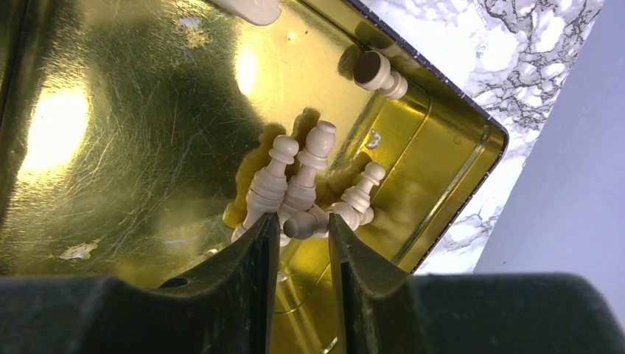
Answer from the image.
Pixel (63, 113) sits 10.6 cm from the camera.
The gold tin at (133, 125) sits 11.8 cm from the camera.
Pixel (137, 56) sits 10.7 cm from the camera.
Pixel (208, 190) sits 14.7 cm from the camera.
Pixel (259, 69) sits 12.8 cm from the camera.
